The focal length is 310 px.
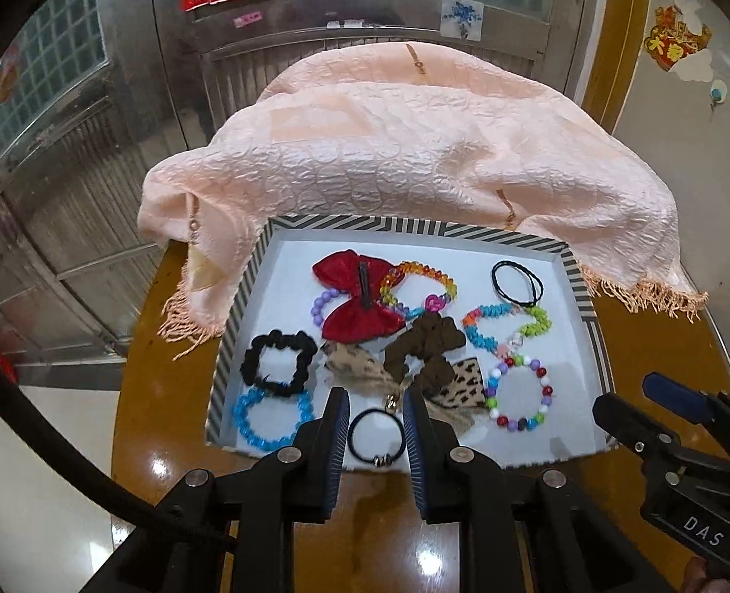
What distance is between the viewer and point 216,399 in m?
0.198

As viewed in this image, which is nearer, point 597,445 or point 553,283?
point 597,445

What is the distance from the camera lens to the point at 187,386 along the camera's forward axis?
0.784 ft

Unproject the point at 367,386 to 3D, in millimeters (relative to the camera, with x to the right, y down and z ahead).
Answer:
(2, 66, 217)

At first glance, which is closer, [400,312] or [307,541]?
[307,541]

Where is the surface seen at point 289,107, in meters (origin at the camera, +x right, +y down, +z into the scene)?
(-0.091, -0.225, 0.306)

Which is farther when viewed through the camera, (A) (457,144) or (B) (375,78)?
(B) (375,78)

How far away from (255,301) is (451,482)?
0.245 m

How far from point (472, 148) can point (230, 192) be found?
0.264 m

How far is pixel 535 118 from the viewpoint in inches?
12.12

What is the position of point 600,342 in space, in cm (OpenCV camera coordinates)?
(21.7, 3.9, 21.9)

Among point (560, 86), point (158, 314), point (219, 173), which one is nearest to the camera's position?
point (219, 173)

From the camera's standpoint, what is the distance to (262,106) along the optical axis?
33.3cm

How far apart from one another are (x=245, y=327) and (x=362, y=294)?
0.349 ft

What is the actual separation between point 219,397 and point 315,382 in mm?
79

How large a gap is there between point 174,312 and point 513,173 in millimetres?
397

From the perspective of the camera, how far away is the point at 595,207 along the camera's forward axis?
273mm

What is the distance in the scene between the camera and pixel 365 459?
7.97 inches

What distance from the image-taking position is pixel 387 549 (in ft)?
0.534

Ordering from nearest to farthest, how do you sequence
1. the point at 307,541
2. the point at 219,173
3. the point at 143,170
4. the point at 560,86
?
1. the point at 307,541
2. the point at 219,173
3. the point at 560,86
4. the point at 143,170

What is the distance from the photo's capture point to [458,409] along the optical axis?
0.211 m

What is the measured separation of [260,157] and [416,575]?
0.374 meters

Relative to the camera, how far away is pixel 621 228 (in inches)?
10.45
